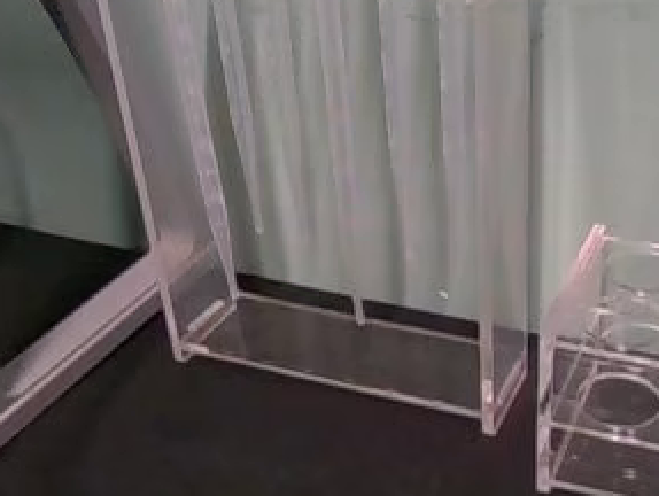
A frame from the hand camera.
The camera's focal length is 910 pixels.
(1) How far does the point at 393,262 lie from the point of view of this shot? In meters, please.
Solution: The camera is 0.432 m from the point at 393,262.
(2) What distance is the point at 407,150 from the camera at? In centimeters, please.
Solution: Looks like 39.4 cm.
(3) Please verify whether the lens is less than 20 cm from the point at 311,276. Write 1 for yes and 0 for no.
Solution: 0
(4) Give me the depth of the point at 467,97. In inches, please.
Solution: That's 14.3 in.
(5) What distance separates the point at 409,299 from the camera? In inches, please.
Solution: Looks like 17.2 in.
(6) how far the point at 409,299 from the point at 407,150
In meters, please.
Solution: Looks like 0.081 m.
